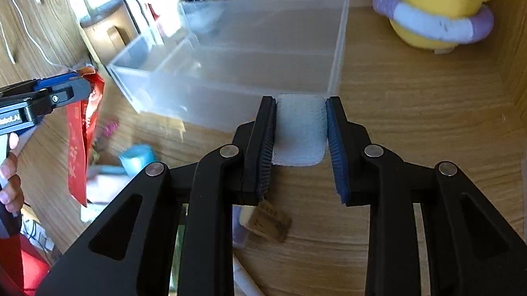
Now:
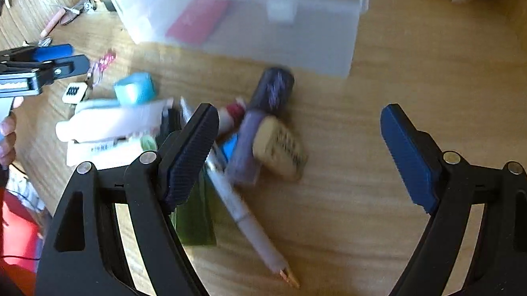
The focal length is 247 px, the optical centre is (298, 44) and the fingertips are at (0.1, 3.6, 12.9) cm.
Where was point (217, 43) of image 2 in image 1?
[209, 117]
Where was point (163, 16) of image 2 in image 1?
[161, 87]
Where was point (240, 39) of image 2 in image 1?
[229, 115]
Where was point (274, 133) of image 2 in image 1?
[257, 207]
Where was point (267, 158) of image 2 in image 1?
[252, 227]
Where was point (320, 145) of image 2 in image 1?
[303, 210]
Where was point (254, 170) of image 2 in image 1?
[243, 234]
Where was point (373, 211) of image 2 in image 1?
[350, 264]
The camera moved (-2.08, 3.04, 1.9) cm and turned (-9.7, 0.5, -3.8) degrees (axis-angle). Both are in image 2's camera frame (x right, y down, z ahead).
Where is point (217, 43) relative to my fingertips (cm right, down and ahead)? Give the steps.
In image 1: (209, 117)
Lens distortion: too large to triangulate
Depth ≈ 21.7 cm
Right of the camera ≈ -7.4 cm
Down from the camera ≈ -0.1 cm
From the fingertips = (right, down, depth) - fingertips = (-7.4, -0.1, 21.7) - (0.1, 3.6, 12.9) = (-7.5, -3.7, 8.8) cm
Between the fingers? no
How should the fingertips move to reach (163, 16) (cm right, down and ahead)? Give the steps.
In image 1: (161, 87)
Lens distortion: too large to triangulate
Depth ≈ 20.9 cm
Right of the camera ≈ -12.8 cm
Down from the camera ≈ -2.7 cm
From the fingertips = (right, down, depth) - fingertips = (-12.8, -2.7, 20.9) - (0.1, 3.6, 12.9) = (-12.9, -6.3, 8.0) cm
Between the fingers? no
